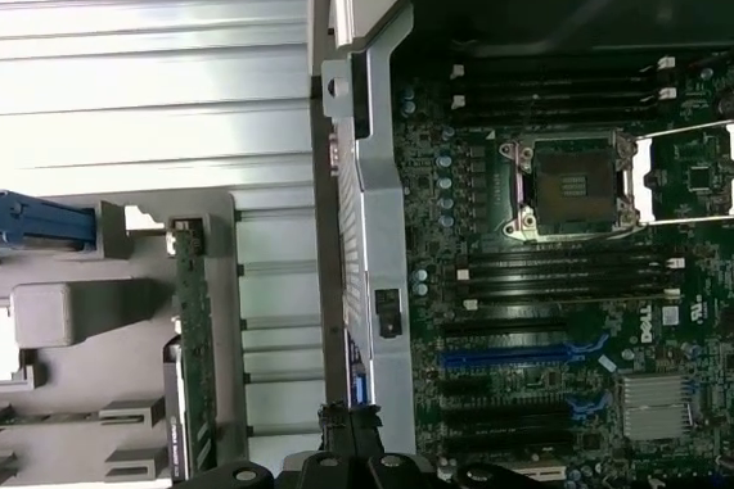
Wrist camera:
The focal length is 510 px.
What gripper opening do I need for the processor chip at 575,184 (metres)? 0.058 m.
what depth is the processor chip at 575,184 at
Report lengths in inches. 13.8 in.
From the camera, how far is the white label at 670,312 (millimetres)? 356 mm.
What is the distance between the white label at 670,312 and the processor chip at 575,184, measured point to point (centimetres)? 11.5 cm.
